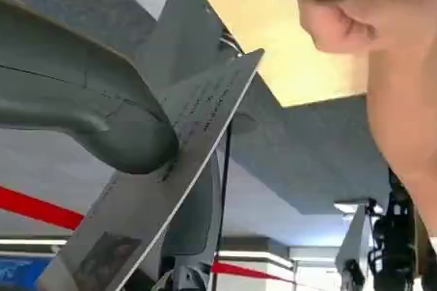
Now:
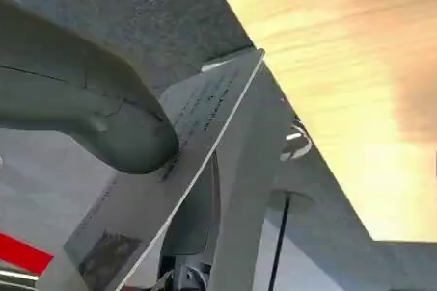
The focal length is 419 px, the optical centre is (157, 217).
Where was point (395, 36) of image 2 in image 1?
out of view
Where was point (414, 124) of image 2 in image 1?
out of view
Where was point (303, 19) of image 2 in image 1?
out of view
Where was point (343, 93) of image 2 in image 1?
out of view
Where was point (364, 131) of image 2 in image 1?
out of view
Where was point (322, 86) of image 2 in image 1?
out of view
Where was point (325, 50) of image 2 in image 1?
out of view
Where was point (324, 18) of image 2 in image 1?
out of view
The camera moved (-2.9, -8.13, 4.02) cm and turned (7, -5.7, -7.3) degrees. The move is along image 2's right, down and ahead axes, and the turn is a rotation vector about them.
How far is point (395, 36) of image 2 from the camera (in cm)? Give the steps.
Same point in image 1: out of view, so can't triangulate
Depth ≈ 23.4 cm
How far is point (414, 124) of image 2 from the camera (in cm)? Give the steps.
Same point in image 1: out of view, so can't triangulate
Depth ≈ 29.7 cm
